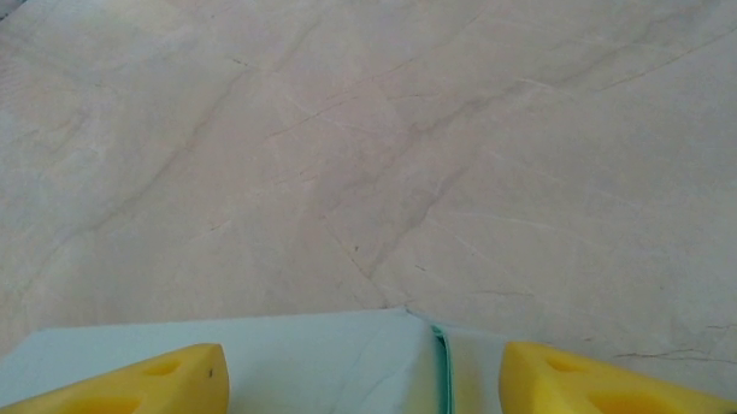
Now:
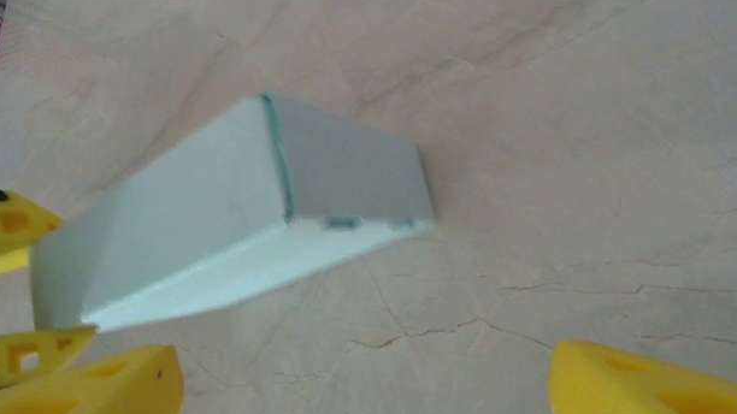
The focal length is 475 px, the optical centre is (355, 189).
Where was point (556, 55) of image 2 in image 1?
[662, 75]
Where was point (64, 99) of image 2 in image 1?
[51, 132]
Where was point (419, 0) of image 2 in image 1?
[479, 18]
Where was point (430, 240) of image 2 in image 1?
[513, 293]
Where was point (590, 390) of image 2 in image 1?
on the gripper
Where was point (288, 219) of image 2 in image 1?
moved
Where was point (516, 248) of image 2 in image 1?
[632, 304]
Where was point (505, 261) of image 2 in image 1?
[618, 321]
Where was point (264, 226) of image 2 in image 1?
moved
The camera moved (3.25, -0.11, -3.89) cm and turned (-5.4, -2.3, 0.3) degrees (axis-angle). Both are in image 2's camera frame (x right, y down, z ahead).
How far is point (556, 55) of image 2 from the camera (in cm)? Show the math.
Match in image 1: (662, 75)
Lens distortion: small
Corrected for the turn = (662, 75) rotated by (5.4, 2.3, -0.3) degrees = (698, 21)
Parallax in x = 698 - 556 = 142 px
Pixels from centre = 698 - 355 = 343 px
Depth = (focal length * move right - pixels from centre * move ahead) / parallax = (475 * 3.25 - 343 * (-3.89)) / 142 = (1543.75 - (-1334.27)) / 142 = 2878.02 / 142 = 20.3 cm
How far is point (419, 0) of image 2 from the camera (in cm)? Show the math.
Match in image 1: (479, 18)
Lens distortion: small
Corrected for the turn = (479, 18) rotated by (5.4, 2.3, -0.3) degrees = (504, -38)
Parallax in x = 504 - 419 = 85 px
Pixels from centre = 504 - 355 = 149 px
Depth = (focal length * move right - pixels from centre * move ahead) / parallax = (475 * 3.25 - 149 * (-3.89)) / 85 = (1543.75 - (-579.61)) / 85 = 2123.36 / 85 = 25.0 cm
